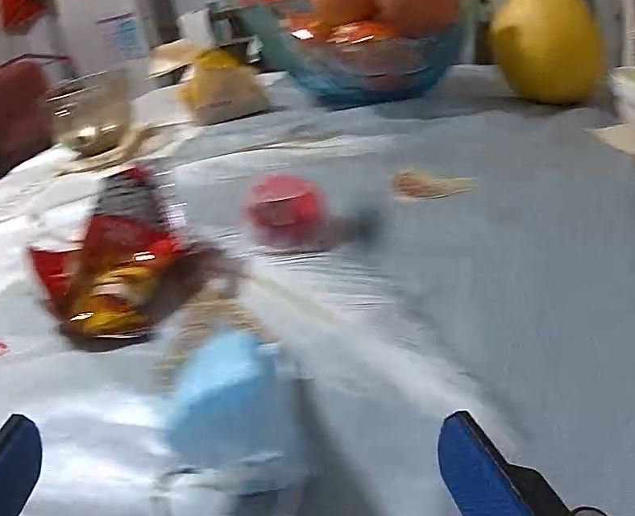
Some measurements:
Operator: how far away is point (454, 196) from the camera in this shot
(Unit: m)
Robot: roughly 0.297 m
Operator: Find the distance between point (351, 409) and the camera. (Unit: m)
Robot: roughly 0.170 m
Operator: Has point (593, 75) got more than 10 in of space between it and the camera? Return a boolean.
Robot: true
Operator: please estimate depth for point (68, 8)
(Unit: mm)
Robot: roughly 2132 mm
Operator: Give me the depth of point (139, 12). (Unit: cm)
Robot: roughly 210.5 cm
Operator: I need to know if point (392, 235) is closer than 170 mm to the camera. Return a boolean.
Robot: false
